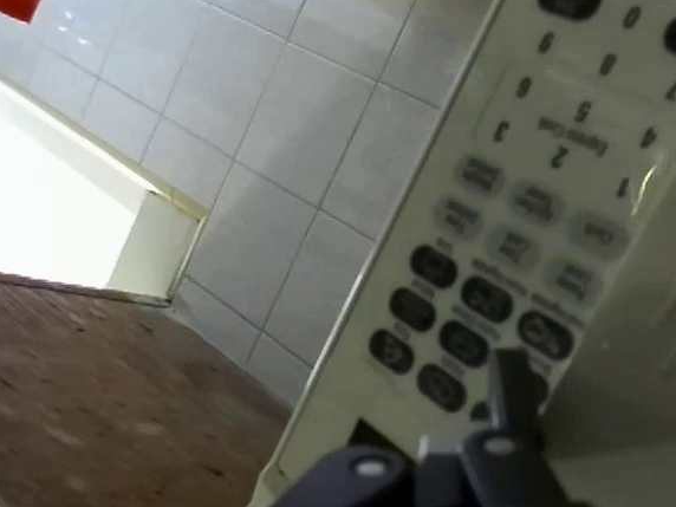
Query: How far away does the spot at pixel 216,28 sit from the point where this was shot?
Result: 803 millimetres
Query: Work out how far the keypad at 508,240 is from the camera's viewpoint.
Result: 210 millimetres
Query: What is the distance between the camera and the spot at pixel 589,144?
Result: 199 millimetres
